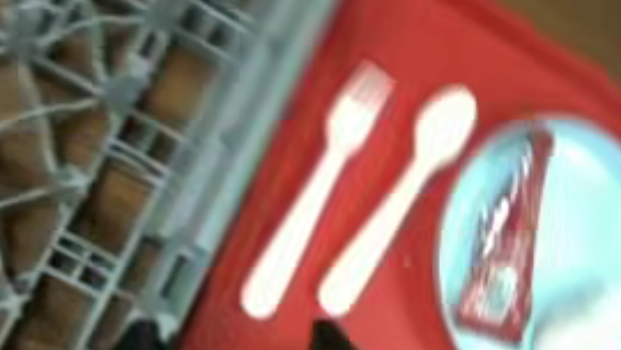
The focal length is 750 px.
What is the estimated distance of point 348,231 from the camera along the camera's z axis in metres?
0.443

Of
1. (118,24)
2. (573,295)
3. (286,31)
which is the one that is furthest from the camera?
(573,295)

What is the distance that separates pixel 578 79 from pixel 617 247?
4.47 inches

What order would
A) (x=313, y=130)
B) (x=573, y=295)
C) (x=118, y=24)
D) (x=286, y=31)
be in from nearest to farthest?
(x=286, y=31) → (x=118, y=24) → (x=313, y=130) → (x=573, y=295)

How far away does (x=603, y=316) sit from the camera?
1.656 feet

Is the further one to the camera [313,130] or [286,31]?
[313,130]

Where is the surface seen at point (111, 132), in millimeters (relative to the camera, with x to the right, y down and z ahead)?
(-102, -22, 375)

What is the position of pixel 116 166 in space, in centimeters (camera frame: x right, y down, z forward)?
(-10.2, -0.4, 38.4)

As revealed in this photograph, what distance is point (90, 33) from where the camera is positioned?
0.373 m

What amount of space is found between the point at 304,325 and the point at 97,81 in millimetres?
176

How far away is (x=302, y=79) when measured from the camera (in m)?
0.434

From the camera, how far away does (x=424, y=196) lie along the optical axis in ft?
1.524

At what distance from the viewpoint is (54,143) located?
1.199ft

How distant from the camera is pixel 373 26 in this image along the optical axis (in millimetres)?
458

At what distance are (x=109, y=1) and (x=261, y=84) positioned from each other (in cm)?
11.1

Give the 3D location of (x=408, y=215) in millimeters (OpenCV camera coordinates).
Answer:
(57, 23, 459)

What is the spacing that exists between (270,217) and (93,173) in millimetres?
103

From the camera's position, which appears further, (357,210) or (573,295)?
(573,295)

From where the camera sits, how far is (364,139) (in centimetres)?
45.0

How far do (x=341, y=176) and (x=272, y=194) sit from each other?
0.148 ft

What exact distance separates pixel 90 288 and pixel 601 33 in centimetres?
39.3

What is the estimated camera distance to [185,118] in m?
0.400

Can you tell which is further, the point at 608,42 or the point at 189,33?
the point at 608,42
